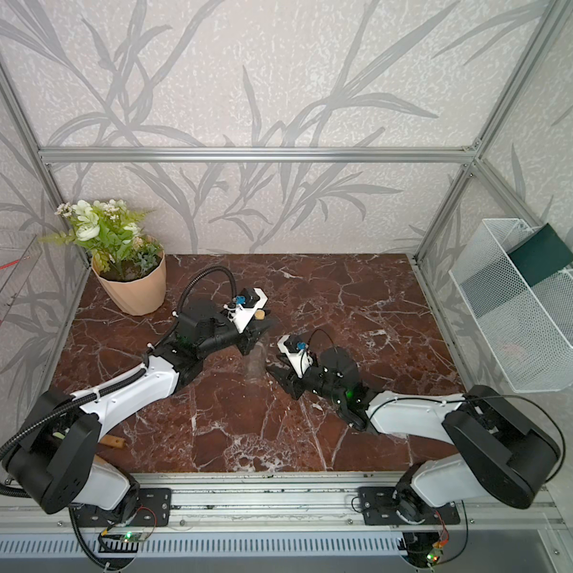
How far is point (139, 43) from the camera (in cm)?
78.2
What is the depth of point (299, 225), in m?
1.19
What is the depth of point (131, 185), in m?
1.05
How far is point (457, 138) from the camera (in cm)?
94.7
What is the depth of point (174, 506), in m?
0.76
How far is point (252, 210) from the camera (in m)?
1.13
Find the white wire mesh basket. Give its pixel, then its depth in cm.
(555, 337), 61.0 cm
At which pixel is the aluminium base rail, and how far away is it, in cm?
(184, 503), 76.6 cm
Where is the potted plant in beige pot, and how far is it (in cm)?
(130, 266), 103.7 cm
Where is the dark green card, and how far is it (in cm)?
(539, 257), 73.4 cm
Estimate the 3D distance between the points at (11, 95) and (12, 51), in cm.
9.2
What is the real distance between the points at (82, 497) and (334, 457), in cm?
54.9
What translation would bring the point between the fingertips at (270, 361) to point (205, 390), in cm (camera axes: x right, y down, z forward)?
-16.7, 8.8, 6.1
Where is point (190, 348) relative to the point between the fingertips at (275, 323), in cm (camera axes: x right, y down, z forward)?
-17.2, 3.2, -12.4
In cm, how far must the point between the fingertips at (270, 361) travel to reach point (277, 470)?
24.3
